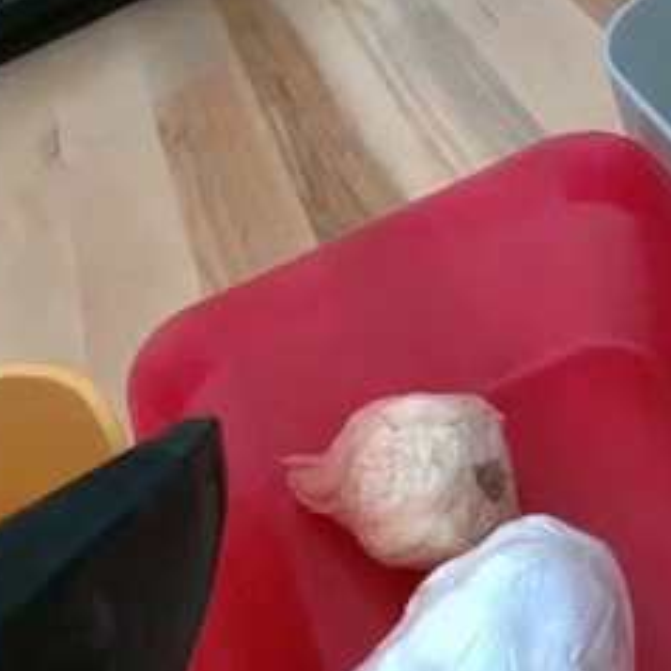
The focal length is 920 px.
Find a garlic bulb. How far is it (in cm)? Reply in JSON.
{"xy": [413, 480], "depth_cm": 19.9}
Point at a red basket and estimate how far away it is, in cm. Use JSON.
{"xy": [551, 288], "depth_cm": 23.8}
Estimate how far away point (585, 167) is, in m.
0.215
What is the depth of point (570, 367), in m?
0.249
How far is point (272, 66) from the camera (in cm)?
39.2
